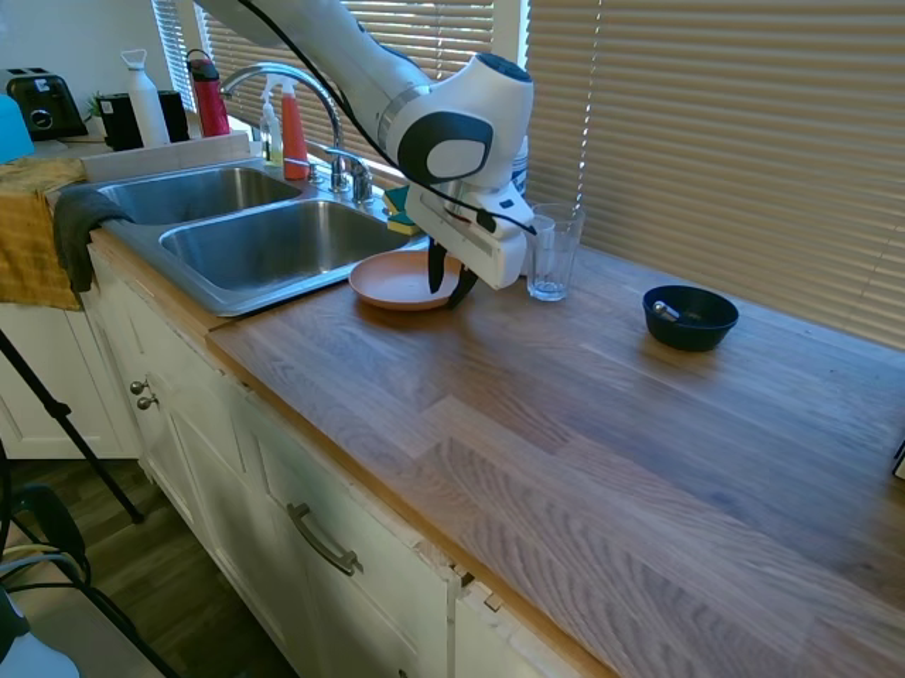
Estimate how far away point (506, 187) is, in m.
0.674
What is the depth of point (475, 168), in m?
0.606
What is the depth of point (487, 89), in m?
0.573
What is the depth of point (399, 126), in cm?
56.1
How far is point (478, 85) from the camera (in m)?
0.571
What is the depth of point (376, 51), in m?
0.599
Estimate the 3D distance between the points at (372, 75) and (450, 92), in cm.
9.7
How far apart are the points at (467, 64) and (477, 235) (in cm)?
20.1
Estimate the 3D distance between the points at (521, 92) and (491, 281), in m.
0.230
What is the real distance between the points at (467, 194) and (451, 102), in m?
0.121
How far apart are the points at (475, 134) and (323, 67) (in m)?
0.172
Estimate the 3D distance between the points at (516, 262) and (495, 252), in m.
0.029
